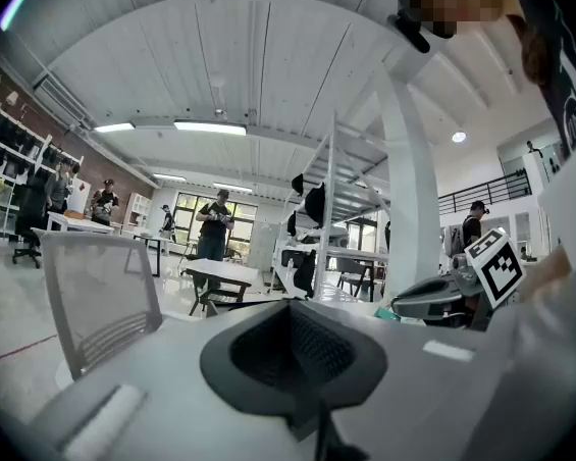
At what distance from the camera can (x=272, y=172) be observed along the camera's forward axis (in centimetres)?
403.9

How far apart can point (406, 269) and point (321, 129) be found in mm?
2417

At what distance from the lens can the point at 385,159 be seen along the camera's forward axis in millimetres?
1182

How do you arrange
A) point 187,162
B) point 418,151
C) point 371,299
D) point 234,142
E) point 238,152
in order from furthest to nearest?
point 187,162
point 238,152
point 234,142
point 371,299
point 418,151

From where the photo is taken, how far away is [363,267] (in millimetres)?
1600

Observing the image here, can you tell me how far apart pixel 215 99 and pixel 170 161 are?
310.2 centimetres

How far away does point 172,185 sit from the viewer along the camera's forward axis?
13.948 feet

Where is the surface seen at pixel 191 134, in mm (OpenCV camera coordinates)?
(-2023, -2000, 2562)

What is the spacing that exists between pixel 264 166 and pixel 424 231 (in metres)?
3.73

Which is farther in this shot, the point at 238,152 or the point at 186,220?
the point at 186,220

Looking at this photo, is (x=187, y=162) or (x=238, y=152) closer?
(x=238, y=152)

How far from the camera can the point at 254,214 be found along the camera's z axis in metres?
4.77

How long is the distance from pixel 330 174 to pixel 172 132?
358.9 centimetres

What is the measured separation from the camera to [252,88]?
1.58 meters

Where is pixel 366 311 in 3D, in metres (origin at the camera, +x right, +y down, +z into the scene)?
(0.332, 0.347, 0.571)

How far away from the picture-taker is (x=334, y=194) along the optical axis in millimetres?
1138

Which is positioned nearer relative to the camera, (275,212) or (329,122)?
(329,122)

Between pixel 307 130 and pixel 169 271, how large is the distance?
401.0 cm

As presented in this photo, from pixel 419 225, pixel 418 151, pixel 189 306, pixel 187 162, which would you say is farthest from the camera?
pixel 187 162

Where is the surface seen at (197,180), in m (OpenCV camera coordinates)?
(-2.822, -1.558, 4.237)

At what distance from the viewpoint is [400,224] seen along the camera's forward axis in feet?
2.66

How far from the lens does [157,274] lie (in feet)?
7.75

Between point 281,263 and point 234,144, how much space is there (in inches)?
105.66
